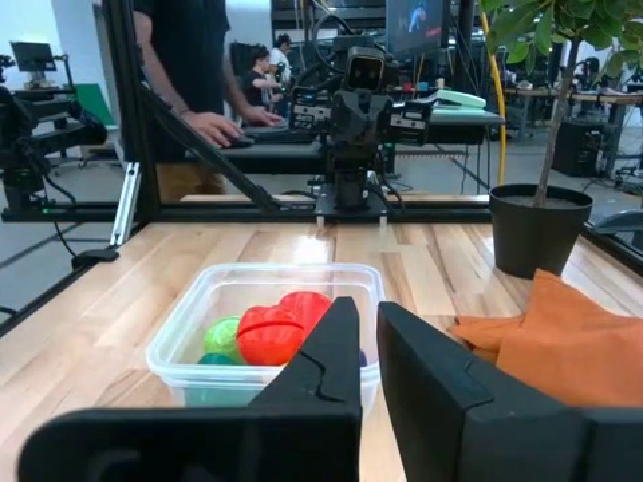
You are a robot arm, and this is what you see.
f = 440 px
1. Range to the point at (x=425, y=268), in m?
approx. 0.581m
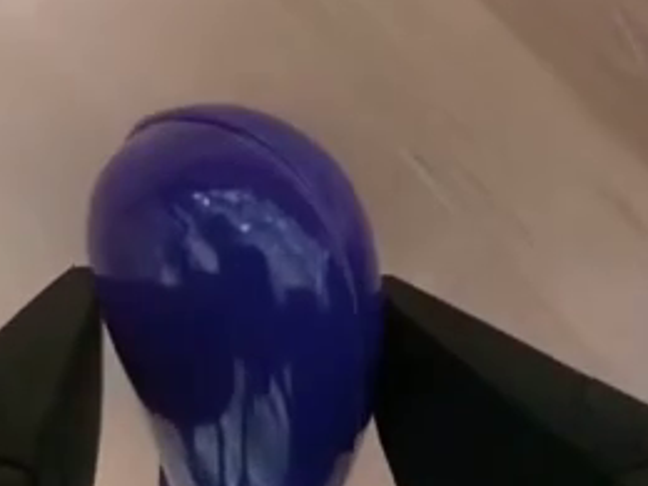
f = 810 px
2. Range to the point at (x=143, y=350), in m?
approx. 0.093m
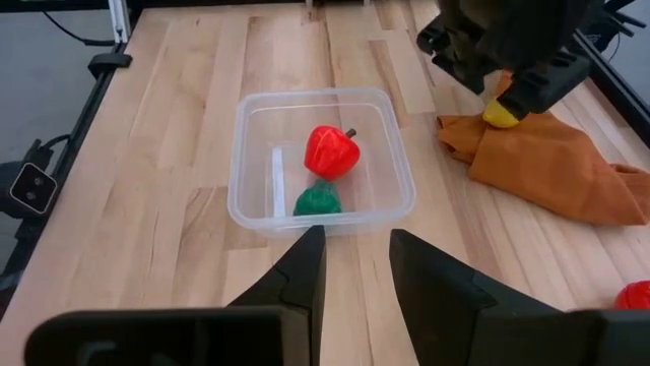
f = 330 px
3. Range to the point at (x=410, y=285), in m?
approx. 0.088m
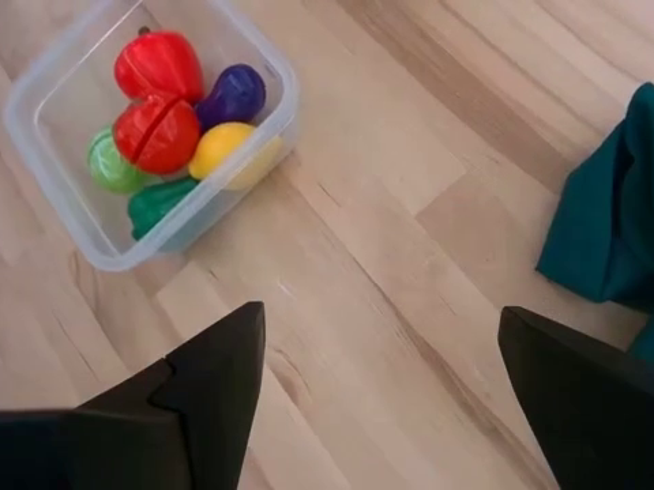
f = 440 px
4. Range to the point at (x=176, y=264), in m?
approx. 0.333m
